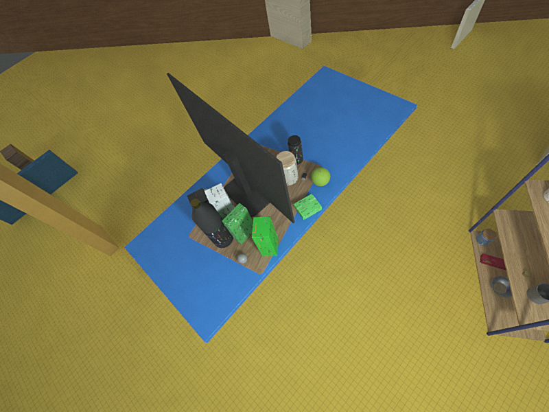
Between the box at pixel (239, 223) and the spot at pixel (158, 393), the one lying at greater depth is the spot at pixel (158, 393).
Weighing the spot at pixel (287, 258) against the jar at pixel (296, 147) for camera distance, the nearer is the jar at pixel (296, 147).
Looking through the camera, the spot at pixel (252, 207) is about 1.27 m away.
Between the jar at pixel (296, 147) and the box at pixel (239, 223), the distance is 0.42 m.
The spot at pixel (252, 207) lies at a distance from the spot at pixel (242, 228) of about 0.16 m.
